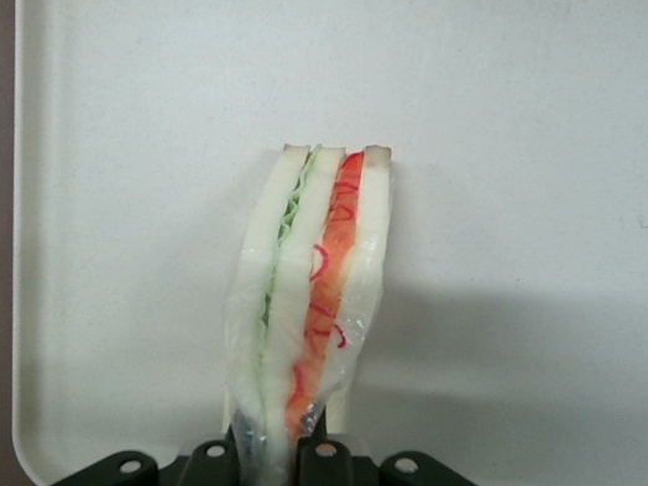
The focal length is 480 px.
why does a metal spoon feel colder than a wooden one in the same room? Metal conducts heat away from your hand faster than wood does.
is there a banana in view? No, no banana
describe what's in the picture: A plastic-wrapped triangular-cut sandwich with green and orange-red fillings sits at the black gripper fingers, over a plain off-white tray-like surface.
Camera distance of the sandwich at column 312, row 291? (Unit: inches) 5.6 in
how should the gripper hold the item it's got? Gently, it's soft and squashes easily
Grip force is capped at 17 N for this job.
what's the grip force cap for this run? 17 N
